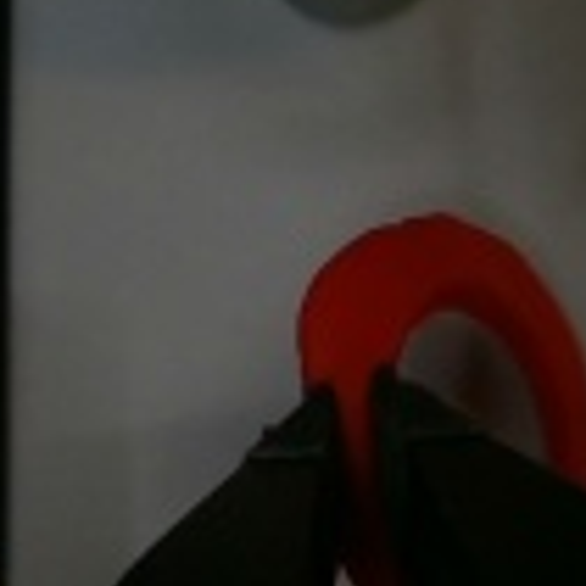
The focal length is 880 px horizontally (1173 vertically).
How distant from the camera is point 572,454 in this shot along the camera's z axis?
0.508 ft

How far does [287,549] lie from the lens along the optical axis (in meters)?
0.092

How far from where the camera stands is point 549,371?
0.157 m

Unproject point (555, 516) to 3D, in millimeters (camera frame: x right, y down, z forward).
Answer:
(28, 18, 91)

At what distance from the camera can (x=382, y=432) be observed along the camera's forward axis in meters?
0.127

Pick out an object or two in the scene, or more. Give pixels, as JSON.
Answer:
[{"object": "ring", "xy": [471, 387]}]

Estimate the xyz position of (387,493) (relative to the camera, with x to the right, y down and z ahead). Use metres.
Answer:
(0.014, 0.022, 0.129)

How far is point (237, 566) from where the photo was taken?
0.293ft

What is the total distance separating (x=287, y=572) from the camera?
8.8 cm

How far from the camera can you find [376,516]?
13.3 centimetres

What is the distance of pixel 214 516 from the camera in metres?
0.100
